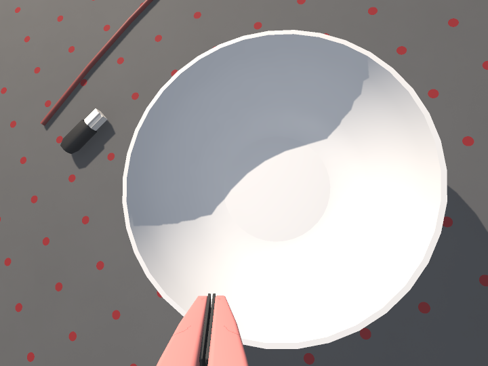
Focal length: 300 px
<question>what in-plane offset gets the end effector aligned with the plug in the wrist cam view
Give it in metres. Count right and down as positive.</question>
<answer>-0.126, -0.032</answer>
<question>Left or right: which way must the jaws travel to line up with the bowl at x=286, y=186?</question>
<answer>right</answer>
<question>End effector frame, image vertical: up or down toward the point at x=333, y=27?</question>
<answer>up</answer>
